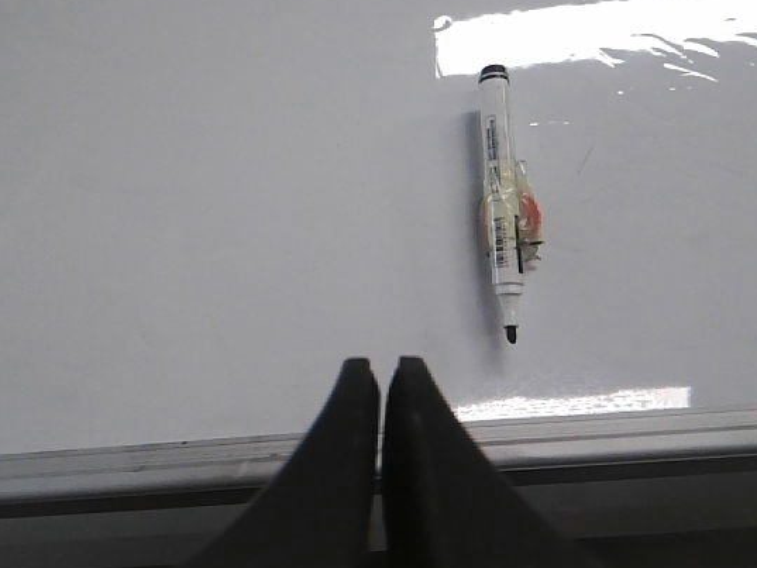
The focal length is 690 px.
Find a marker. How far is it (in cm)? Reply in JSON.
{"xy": [512, 216], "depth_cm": 32.6}
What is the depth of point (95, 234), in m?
0.35
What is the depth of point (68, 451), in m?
0.31
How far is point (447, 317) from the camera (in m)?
0.33
